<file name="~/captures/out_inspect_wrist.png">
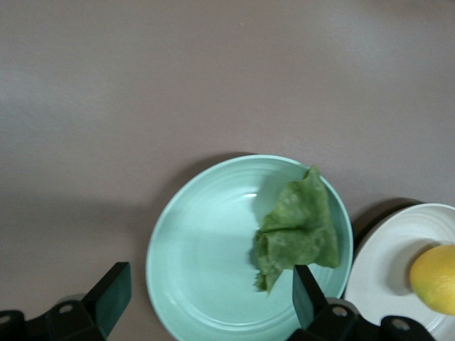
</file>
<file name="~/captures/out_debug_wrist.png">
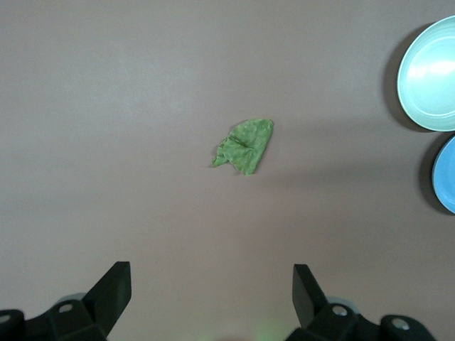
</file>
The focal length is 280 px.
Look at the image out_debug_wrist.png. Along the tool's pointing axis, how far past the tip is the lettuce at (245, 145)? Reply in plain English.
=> About 38.6 centimeters.
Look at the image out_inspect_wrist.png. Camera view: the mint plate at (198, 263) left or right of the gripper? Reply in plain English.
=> Left, judging by the image.
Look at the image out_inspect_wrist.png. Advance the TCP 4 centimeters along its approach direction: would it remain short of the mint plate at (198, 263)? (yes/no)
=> Yes
